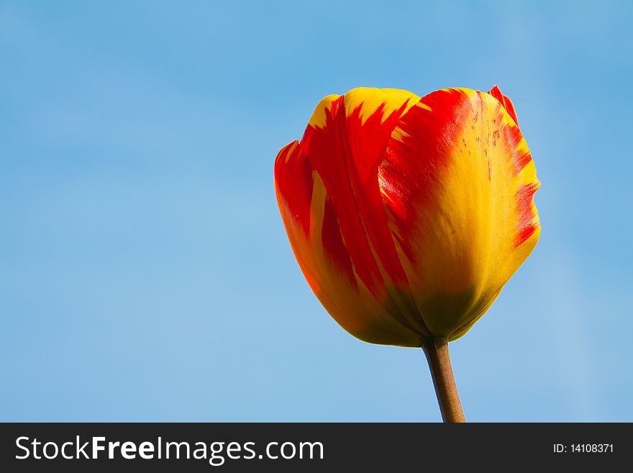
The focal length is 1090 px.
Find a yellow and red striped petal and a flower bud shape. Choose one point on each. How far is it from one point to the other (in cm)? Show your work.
Yellow and red striped petal: pixel (459, 202), depth ≈ 25.4 cm
Flower bud shape: pixel (408, 209), depth ≈ 25.4 cm
Offset across the image ≈ 1.2 cm
Depth offset = 25.4 - 25.4 = 0.0 cm
Straight-line distance = sqrt(offset across the image^2 + depth offset^2) = sqrt(1.2^2 + 0.0^2) = 1.2 cm
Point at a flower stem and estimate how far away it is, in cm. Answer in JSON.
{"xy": [444, 380], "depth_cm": 24.6}
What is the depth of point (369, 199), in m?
0.259
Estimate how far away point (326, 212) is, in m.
0.265
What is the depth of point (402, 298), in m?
0.256
